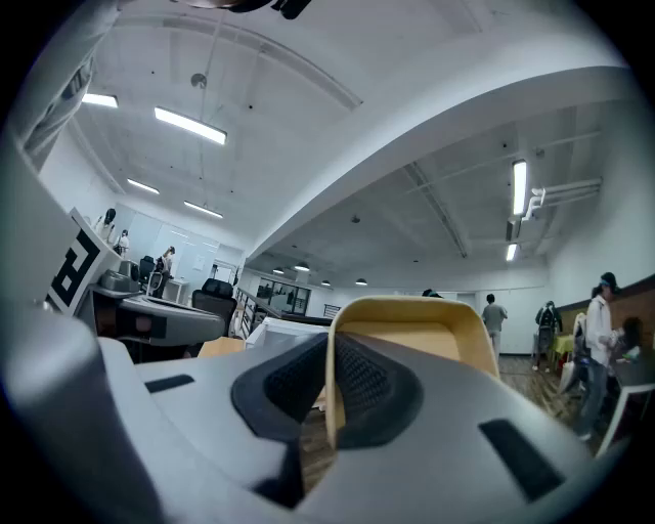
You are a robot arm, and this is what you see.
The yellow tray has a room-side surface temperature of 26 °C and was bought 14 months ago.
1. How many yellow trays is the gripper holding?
Just one
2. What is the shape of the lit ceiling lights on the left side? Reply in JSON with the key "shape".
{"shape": "long rectangle"}
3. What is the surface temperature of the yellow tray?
26 °C
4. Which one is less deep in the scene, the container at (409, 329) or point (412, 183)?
container at (409, 329)
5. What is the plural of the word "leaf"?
Leaves
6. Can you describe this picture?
A fisheye view from a gripper holding a yellow tray in a large white-walled room, with desks, office chairs and several people in the background.
